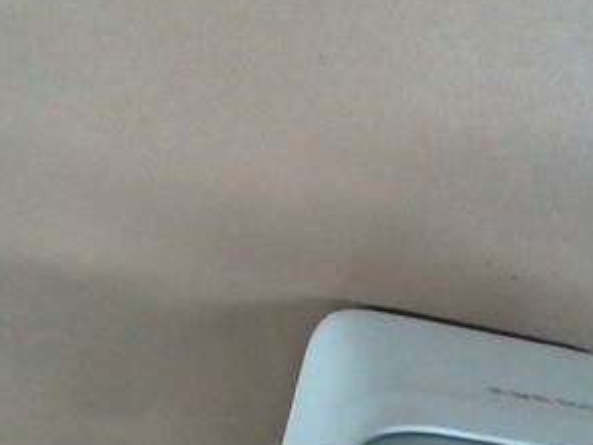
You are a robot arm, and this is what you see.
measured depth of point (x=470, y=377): 234 mm.
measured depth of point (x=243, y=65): 279 mm.
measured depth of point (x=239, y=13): 275 mm.
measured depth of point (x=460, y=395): 214 mm.
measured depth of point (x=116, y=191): 286 mm.
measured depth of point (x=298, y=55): 279 mm.
